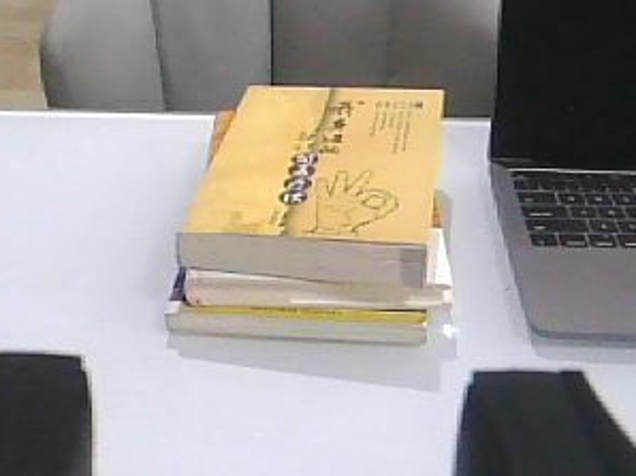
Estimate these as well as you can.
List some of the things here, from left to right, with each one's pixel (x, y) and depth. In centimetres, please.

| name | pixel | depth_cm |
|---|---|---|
| book | [201, 287] | 61.3 |
| book | [329, 184] | 64.4 |
| book | [363, 325] | 60.8 |

